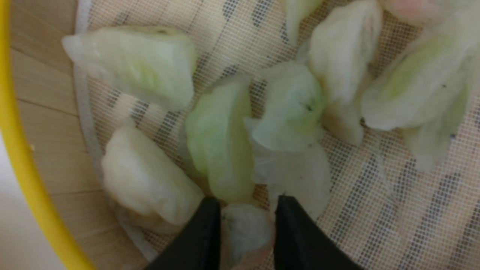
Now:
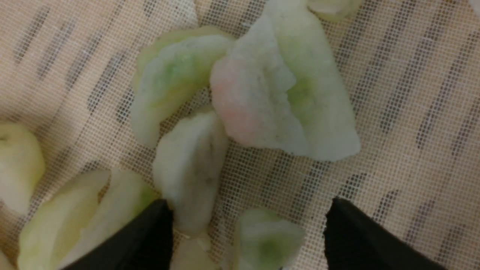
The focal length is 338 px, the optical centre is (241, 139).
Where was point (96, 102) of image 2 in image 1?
[233, 8]
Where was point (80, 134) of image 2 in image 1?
[218, 40]
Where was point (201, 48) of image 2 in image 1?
out of view
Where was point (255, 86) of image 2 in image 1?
out of view
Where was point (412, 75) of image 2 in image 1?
out of view
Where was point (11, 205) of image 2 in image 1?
[172, 96]
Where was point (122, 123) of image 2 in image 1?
[259, 27]
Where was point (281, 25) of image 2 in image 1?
out of view
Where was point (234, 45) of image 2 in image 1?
out of view
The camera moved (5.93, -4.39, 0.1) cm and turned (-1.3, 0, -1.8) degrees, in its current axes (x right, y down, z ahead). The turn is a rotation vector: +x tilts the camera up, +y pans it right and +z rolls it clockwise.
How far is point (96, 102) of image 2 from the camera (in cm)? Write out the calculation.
Match in image 1: (233, 8)
Lens distortion: small
Without the rotation = (233, 8) rotated by (1.3, 0, 1.8) degrees = (237, -1)
Parallax in x = 237 − 96 = 141 px
Pixels from centre = 237 − 241 = -4 px
Depth = (focal length × move right − pixels from centre × move ahead) ÷ parallax = (338 × 5.93 − (-4) × 0.1) ÷ 141 = (2004.34 − (-0.4)) ÷ 141 = 2004.74 ÷ 141 = 14.2 cm
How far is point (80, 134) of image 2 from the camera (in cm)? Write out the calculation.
Match in image 1: (218, 40)
Lens distortion: small
Without the rotation = (218, 40) rotated by (1.3, 0, 1.8) degrees = (221, 31)
Parallax in x = 221 − 80 = 141 px
Pixels from centre = 221 − 241 = -20 px
Depth = (focal length × move right − pixels from centre × move ahead) ÷ parallax = (338 × 5.93 − (-20) × 0.1) ÷ 141 = (2004.34 − (-2)) ÷ 141 = 2006.34 ÷ 141 = 14.2 cm
